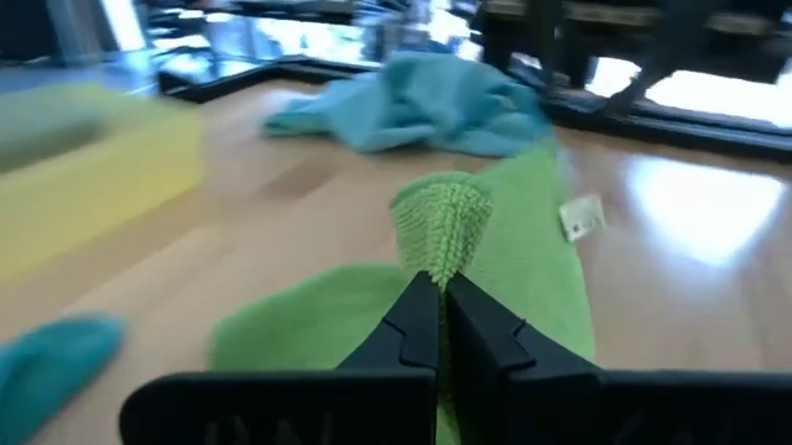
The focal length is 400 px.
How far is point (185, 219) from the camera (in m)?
0.321
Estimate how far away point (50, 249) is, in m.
0.282
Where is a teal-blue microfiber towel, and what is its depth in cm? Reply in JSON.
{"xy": [438, 99], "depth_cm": 43.5}
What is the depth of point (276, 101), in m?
0.579
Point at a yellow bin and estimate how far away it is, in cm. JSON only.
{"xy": [72, 193], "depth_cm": 29.1}
